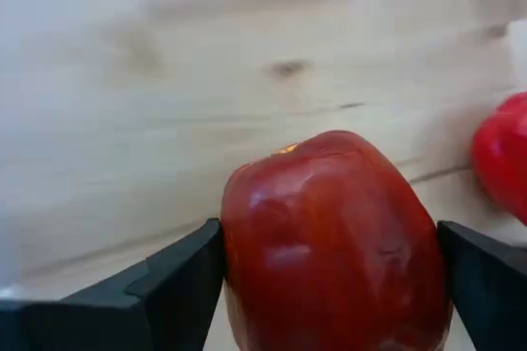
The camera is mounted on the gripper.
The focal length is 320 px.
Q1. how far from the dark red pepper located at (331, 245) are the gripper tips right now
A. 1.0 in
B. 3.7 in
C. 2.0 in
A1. A

